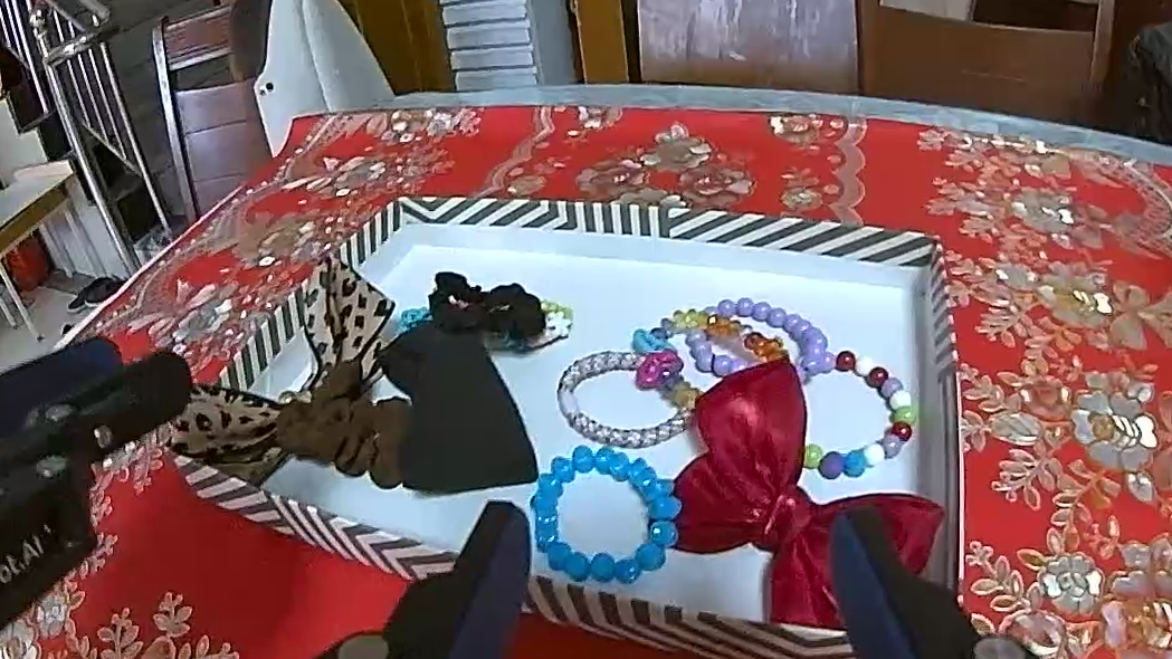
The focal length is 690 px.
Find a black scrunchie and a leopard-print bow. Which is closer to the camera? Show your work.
Black scrunchie: pixel (508, 312), depth: about 31.7 cm
Leopard-print bow: pixel (241, 433), depth: about 26.1 cm
Compare the depths: 26.1 < 31.7
Closer to the camera: leopard-print bow
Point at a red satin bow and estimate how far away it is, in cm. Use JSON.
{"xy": [737, 494], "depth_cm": 24.4}
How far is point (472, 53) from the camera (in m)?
1.17
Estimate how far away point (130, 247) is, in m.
1.80
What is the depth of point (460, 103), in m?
0.67
